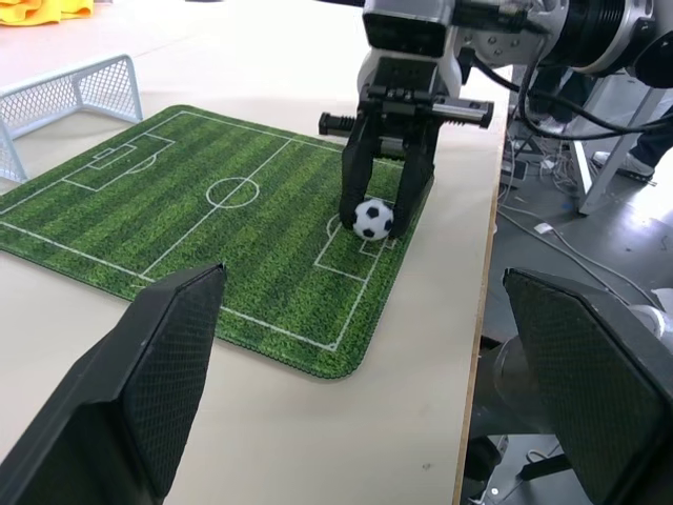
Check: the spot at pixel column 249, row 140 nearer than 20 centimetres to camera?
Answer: No
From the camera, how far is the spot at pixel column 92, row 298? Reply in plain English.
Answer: The spot at pixel column 92, row 298 lies at roughly 19.4 centimetres from the camera.
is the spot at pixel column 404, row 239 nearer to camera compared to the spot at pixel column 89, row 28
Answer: Yes
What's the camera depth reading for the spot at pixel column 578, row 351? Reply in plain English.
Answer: The image puts the spot at pixel column 578, row 351 at a depth of 7.3 centimetres.
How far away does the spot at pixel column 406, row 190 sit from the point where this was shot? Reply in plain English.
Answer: In this image, the depth of the spot at pixel column 406, row 190 is roughly 22.3 centimetres.
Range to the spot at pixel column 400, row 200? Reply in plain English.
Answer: The image puts the spot at pixel column 400, row 200 at a depth of 22.2 centimetres.
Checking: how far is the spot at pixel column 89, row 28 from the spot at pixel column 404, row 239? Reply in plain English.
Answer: The 3D distance between the spot at pixel column 89, row 28 and the spot at pixel column 404, row 239 comes to 53.8 centimetres.
